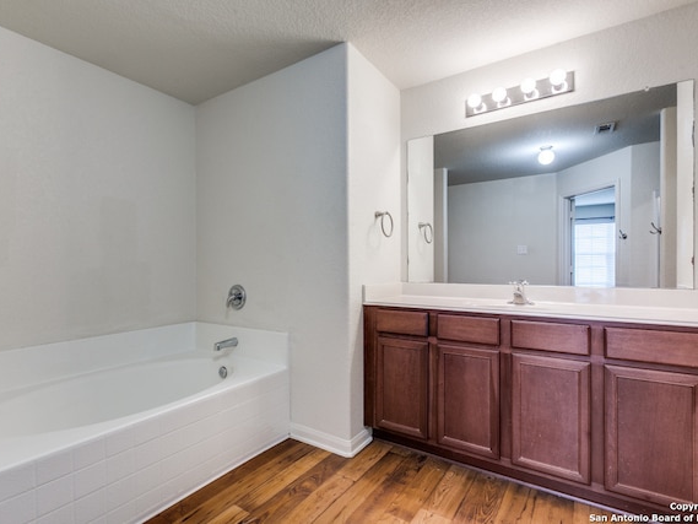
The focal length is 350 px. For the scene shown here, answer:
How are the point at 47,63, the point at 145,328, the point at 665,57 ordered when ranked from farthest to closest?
the point at 145,328 > the point at 47,63 > the point at 665,57

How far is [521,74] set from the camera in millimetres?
2170

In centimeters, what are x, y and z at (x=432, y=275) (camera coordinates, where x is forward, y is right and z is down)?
(251, 60, 10)

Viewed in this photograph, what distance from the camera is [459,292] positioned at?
2388 millimetres

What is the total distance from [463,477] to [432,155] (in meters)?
2.00

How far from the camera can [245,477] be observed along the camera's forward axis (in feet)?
6.09

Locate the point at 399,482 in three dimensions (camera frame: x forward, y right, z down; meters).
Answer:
(1.81, 0.26, 1.14)

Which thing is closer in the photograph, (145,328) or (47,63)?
(47,63)

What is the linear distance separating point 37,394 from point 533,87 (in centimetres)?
331

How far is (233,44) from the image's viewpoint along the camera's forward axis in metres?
2.09

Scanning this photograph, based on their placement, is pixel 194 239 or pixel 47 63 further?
pixel 194 239

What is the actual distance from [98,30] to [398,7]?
164 centimetres

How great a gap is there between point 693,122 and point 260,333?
8.98 ft

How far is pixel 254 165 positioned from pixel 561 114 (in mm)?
2002

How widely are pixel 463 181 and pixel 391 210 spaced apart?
531mm

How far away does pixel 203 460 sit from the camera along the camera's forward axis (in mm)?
1782

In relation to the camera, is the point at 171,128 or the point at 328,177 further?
the point at 171,128

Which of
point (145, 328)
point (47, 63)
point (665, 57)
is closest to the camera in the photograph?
point (665, 57)

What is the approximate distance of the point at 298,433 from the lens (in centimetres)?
229

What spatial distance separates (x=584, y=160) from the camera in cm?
207

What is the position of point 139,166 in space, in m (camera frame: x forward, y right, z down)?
(2.57, -1.52, -0.69)

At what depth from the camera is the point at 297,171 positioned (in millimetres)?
2287

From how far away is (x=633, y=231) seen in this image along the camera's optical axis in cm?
189
